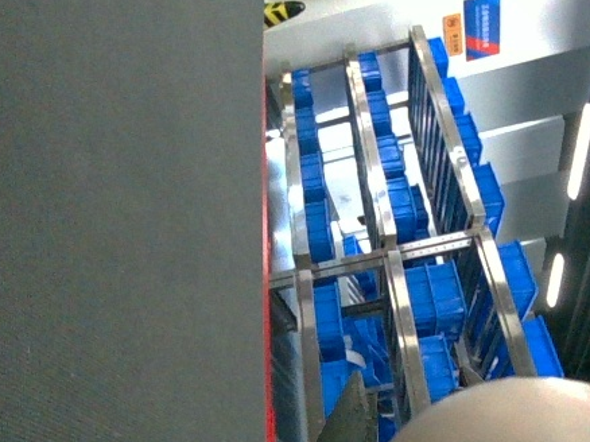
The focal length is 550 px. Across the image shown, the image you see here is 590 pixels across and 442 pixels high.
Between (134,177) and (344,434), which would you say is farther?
(134,177)

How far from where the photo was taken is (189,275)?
0.530m

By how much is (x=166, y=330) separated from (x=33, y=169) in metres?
0.173

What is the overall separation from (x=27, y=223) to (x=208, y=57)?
48.7 centimetres

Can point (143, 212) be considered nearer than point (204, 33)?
Yes

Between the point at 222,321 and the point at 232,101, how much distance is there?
1.214ft

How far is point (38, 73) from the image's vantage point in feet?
1.210

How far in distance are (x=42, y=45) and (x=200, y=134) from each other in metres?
0.279

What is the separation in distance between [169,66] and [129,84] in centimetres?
11.7

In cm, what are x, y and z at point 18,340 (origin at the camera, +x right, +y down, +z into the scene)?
(-14.1, 6.2, 29.1)

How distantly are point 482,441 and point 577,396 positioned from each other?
1.7 cm

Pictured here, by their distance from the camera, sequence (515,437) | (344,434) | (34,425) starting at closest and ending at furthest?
(515,437)
(344,434)
(34,425)

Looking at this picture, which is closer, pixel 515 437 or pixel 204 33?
pixel 515 437

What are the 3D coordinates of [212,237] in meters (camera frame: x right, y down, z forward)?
(-0.091, 0.019, 0.617)

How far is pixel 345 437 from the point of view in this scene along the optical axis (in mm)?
95

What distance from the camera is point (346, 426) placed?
0.320ft

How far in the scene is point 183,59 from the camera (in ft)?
2.168

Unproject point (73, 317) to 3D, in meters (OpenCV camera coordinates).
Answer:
(-0.133, 0.059, 0.339)

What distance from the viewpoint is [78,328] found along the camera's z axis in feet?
1.119

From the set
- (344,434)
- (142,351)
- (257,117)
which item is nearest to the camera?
(344,434)

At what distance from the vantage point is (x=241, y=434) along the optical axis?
22.22 inches

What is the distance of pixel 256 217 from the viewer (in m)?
0.815

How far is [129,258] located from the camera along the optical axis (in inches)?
16.71
